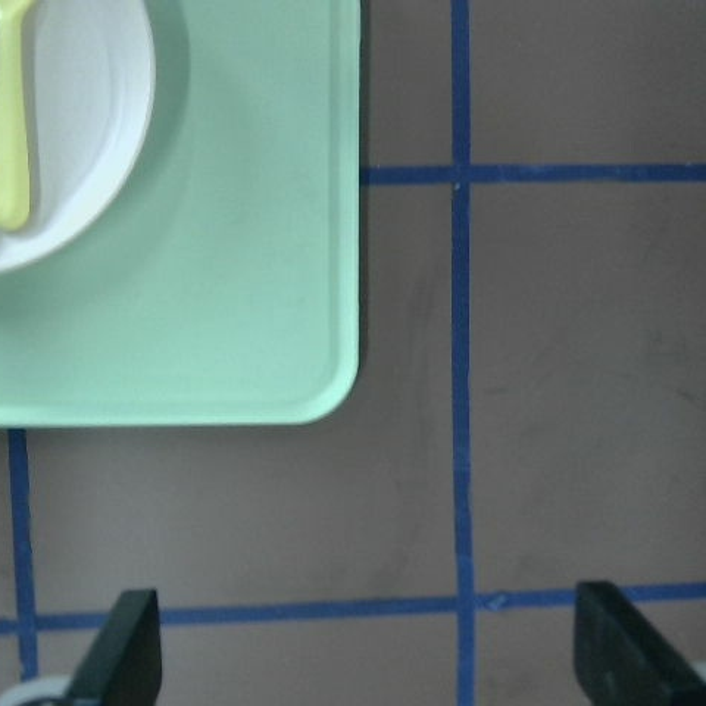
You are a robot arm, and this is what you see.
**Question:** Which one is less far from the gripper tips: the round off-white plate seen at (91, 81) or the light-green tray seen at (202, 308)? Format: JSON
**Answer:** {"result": "light-green tray"}

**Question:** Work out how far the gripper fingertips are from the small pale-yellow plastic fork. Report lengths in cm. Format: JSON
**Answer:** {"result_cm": 28.8}

